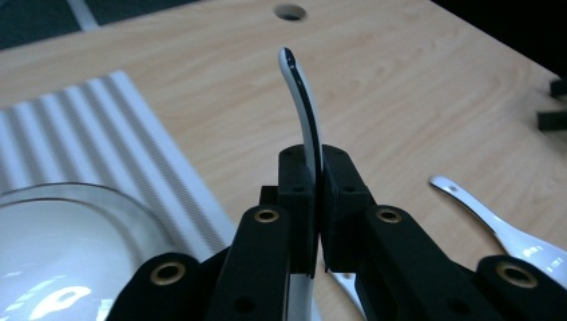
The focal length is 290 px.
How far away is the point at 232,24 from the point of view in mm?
396

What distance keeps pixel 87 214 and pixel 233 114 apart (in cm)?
17.5

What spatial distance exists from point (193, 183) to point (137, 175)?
5.0 centimetres

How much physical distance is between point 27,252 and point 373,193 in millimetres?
251

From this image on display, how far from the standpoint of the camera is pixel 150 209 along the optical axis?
23.9 cm

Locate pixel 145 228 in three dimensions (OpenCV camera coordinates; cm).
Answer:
(-8.3, 4.1, 17.5)

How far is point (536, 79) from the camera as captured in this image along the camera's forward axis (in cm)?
39.9

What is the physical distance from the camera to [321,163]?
95 millimetres

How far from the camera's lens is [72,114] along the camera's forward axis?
28.5 cm

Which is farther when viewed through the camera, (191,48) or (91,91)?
(191,48)

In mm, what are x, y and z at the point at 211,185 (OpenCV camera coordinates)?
(-62, 22, 257)

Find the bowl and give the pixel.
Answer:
[80, 201]

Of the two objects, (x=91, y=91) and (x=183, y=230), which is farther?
(x=91, y=91)

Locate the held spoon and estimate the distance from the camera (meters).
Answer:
(302, 100), 0.090 meters

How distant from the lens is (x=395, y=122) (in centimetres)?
32.3

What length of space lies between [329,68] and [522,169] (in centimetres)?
23.9

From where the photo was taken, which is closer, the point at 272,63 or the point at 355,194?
the point at 355,194

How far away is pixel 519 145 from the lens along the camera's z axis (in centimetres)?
32.4

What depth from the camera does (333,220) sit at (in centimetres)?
8.0
